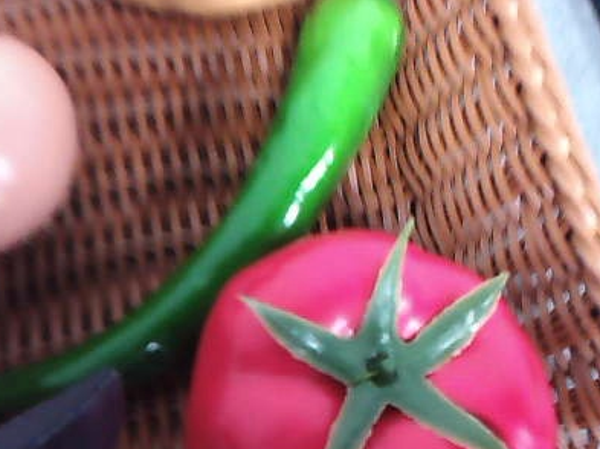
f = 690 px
1. A horizontal line sweeps down the photo from the top edge. Which of the tomato at x=373, y=408 or the green chili at x=295, y=155 does it touch first?
Options: the tomato | the green chili
the green chili
2. Would the tomato at x=373, y=408 need a longer hook than the green chili at x=295, y=155 to pull it in to the camera?
Options: yes | no
no
